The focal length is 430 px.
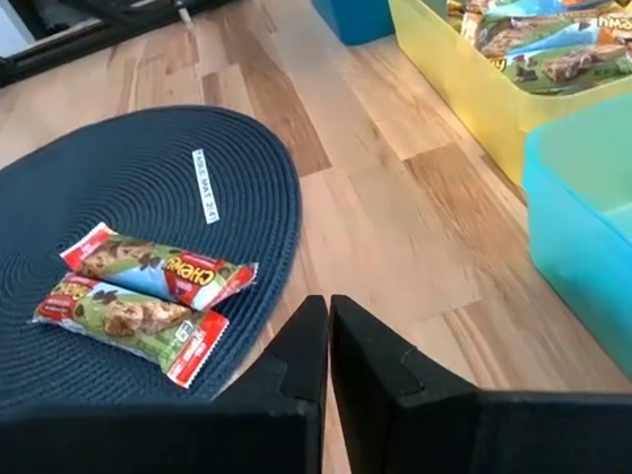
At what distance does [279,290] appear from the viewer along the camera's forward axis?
251 millimetres

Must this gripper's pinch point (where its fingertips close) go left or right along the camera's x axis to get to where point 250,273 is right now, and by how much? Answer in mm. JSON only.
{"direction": "left", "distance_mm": 39}

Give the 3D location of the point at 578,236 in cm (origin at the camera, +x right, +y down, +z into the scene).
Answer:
(10.1, 0.0, 17.9)

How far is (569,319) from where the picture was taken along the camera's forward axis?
0.21m

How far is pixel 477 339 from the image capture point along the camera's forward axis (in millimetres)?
210

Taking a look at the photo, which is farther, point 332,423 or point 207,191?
point 207,191

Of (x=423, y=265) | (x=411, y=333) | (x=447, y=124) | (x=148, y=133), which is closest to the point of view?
(x=411, y=333)

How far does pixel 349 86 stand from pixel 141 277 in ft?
0.79

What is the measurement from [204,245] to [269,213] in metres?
0.05

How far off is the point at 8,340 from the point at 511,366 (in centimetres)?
28.9

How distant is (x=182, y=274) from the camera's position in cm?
25.1

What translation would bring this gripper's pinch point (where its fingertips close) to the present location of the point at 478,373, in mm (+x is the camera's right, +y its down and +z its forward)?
(69, 41, 89)

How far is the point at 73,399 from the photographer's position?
0.23 metres

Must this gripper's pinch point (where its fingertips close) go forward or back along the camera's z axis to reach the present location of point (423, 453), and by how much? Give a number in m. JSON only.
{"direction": "back", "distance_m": 0.057}

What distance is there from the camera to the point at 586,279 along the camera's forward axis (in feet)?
0.62

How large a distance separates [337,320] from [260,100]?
0.34 m

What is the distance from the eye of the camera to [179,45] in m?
0.55

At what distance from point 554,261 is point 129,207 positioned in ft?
0.93

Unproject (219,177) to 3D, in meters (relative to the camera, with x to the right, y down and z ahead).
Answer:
(-0.074, -0.046, 0.336)

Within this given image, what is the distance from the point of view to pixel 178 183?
1.121 feet

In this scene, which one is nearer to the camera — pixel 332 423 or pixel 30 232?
pixel 332 423

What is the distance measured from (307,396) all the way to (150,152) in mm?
367

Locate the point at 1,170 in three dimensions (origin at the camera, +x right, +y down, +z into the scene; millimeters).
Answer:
(-323, -69, 429)

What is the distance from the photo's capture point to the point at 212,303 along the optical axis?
23.9 cm

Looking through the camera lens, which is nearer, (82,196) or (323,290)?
(323,290)

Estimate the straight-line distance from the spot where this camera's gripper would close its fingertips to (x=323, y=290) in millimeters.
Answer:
137

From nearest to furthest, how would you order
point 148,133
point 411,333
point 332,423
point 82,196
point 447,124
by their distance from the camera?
point 332,423 < point 411,333 < point 447,124 < point 82,196 < point 148,133
